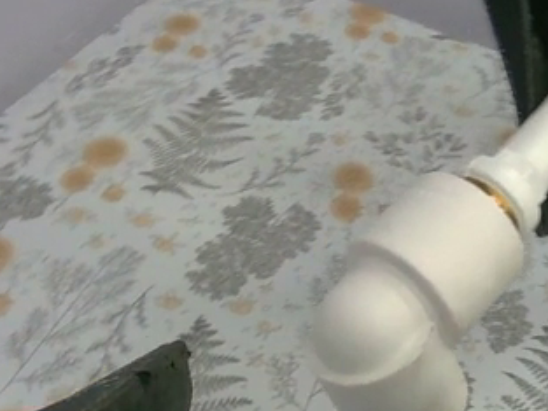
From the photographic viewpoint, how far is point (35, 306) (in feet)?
1.911

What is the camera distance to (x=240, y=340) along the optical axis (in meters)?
0.554

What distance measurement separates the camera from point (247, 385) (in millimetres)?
526

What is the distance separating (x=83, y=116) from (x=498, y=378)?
47.9cm

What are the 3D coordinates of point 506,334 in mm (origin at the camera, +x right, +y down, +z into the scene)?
(193, 108, 545)

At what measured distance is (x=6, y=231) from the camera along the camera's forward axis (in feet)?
2.088

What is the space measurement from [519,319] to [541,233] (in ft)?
1.221

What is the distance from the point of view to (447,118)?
72.4 cm

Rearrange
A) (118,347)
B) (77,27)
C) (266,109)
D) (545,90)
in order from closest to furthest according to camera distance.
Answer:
(545,90)
(118,347)
(266,109)
(77,27)

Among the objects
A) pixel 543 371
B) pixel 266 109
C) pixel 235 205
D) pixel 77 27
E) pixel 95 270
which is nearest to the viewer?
pixel 543 371

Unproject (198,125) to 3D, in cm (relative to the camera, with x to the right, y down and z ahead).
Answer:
(-7.2, -7.9, 72.3)

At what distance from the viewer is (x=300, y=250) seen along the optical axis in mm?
612

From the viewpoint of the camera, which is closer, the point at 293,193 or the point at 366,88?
the point at 293,193

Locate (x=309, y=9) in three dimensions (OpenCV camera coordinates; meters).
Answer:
(0.045, -0.236, 0.857)

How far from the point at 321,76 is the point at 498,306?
34.0 cm

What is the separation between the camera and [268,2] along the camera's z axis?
0.868 m

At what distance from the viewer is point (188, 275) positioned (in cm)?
59.9

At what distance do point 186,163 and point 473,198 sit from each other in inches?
21.27

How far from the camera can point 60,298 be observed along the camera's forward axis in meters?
0.588

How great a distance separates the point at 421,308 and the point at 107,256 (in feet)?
1.617

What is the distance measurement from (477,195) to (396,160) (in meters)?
0.527

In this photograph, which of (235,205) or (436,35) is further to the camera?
(436,35)

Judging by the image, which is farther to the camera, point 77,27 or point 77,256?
point 77,27
